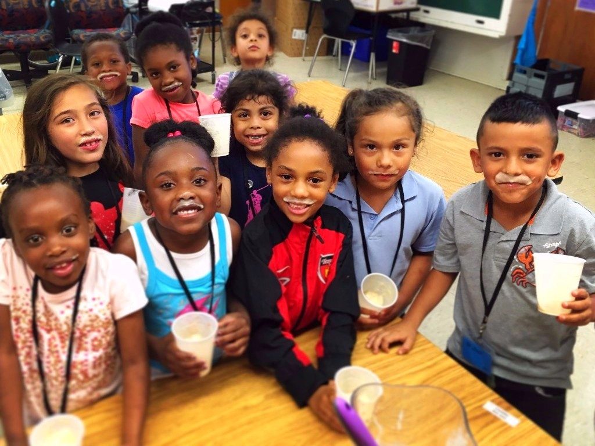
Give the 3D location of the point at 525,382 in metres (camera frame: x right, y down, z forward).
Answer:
(0.62, 0.44, 1.36)

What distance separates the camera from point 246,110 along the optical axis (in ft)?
5.62

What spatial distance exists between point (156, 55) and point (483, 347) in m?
1.62

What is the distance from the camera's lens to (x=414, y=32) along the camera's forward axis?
5902mm

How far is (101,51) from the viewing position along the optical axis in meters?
2.36

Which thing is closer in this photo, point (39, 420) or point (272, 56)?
point (39, 420)

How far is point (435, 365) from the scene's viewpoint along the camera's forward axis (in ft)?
3.53

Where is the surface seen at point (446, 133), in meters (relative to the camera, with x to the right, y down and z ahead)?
(0.85, -0.51, 2.83)

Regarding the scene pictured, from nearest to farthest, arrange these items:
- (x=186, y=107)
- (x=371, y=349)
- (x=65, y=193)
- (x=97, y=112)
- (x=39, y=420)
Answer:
(x=39, y=420)
(x=65, y=193)
(x=371, y=349)
(x=97, y=112)
(x=186, y=107)

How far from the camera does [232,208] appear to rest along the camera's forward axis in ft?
5.42

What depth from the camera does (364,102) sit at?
147cm

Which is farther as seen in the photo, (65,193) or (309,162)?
(309,162)

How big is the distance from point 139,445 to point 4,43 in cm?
551

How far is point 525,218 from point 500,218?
2.3 inches

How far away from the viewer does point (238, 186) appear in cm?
168

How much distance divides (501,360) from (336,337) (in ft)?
1.83

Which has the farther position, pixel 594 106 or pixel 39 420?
pixel 594 106

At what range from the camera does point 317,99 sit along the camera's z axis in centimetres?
306

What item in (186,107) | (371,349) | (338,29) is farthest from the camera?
(338,29)

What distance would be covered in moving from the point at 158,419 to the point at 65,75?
3.29 ft

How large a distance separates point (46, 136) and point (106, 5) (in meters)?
5.18

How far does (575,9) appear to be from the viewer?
16.4 feet

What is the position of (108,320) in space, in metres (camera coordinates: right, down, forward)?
(-0.35, 0.18, 0.93)
